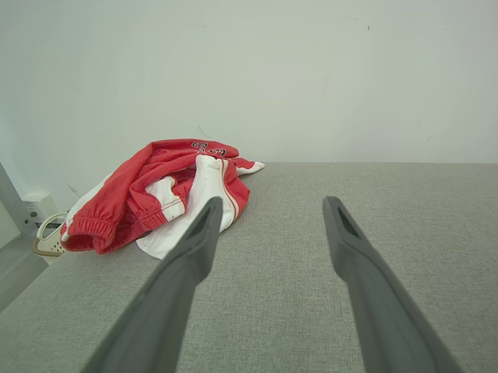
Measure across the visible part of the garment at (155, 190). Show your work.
Physical size ≈ 28.1 cm
Edges: (68, 212), (263, 164)
Size in the image = sqrt((263 - 68)^2 + (212 - 164)^2) = 201 px
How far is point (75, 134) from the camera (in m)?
0.681
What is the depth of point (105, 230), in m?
0.244
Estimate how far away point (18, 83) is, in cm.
63.9
